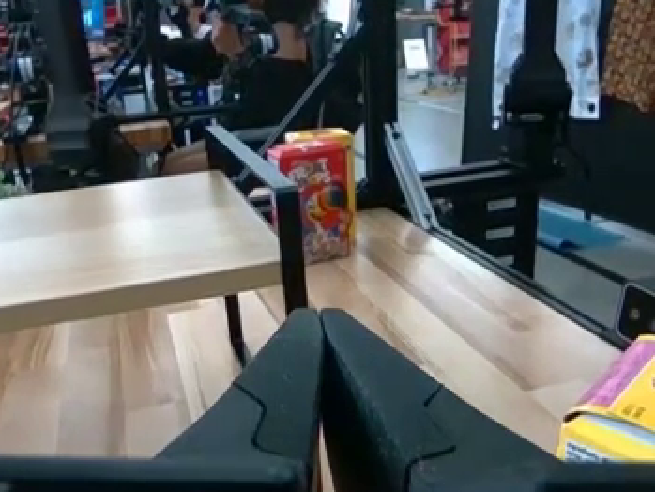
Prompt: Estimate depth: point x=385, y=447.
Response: 7 centimetres

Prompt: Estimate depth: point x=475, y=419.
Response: 7 centimetres

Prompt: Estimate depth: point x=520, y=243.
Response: 90 centimetres

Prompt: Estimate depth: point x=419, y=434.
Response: 6 centimetres

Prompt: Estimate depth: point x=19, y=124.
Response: 163 centimetres

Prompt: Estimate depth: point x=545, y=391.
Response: 43 centimetres

